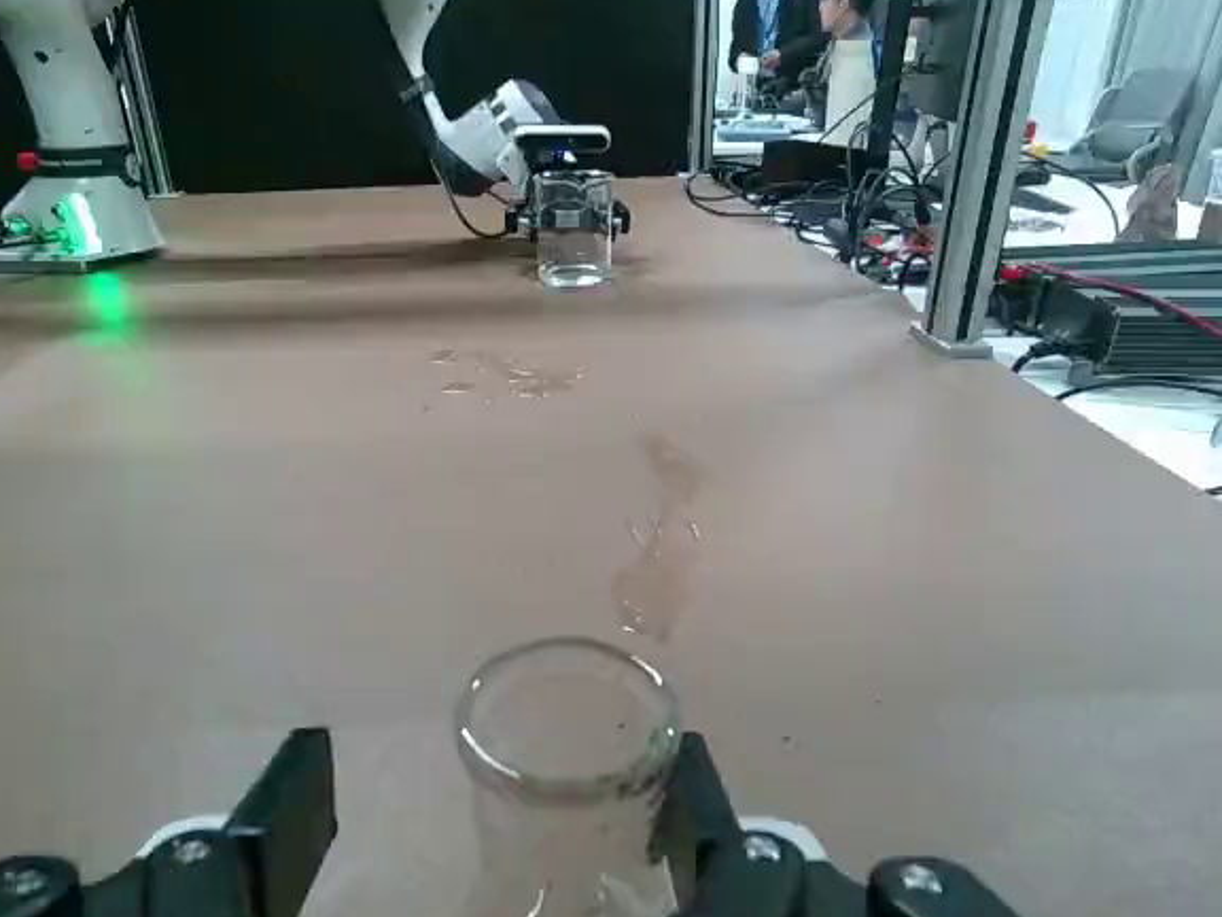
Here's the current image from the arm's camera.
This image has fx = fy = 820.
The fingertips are 11.9cm off the table.
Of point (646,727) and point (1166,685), point (646,727) is higher.
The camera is 23.7cm above the table.
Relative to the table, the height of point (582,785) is 11.5cm.
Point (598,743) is 11.8cm above the table.
